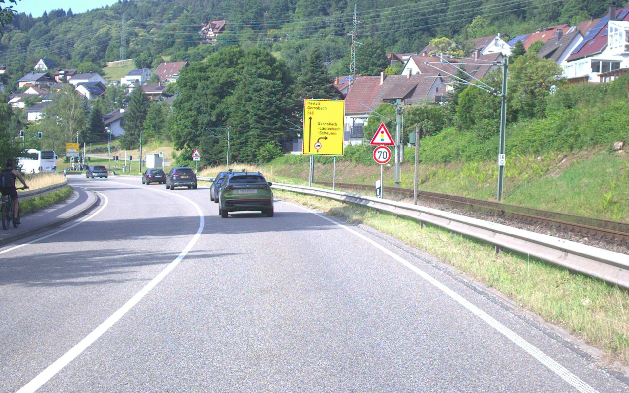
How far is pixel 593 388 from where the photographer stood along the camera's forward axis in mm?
7611

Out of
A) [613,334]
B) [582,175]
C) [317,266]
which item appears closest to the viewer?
[613,334]

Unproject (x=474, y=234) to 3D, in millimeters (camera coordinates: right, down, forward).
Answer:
(2756, 719, 19069)

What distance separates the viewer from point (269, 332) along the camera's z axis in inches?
402

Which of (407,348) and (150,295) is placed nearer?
(407,348)

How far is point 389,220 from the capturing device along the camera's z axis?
89.1 ft

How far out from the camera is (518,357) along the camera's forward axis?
8.80m

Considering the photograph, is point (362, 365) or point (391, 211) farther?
point (391, 211)

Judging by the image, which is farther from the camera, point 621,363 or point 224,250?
point 224,250

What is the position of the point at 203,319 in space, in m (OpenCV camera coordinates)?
(-1.08, 1.26, 11.15)

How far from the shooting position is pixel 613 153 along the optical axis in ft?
169

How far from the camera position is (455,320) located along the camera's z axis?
431 inches

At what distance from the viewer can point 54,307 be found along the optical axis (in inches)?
477

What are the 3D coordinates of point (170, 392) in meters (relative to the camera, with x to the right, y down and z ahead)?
(-0.95, 1.33, 7.50)

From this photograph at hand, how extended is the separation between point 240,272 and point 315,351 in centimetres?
684

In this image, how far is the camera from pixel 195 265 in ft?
56.1

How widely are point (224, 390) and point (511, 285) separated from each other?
643 cm

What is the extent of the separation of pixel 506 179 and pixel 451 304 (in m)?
58.0

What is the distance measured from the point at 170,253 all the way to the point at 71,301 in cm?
666

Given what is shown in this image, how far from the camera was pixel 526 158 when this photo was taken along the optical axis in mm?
73002

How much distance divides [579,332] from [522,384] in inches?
92.6

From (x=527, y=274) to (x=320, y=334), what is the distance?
422cm

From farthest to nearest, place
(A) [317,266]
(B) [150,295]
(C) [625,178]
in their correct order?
(C) [625,178]
(A) [317,266]
(B) [150,295]
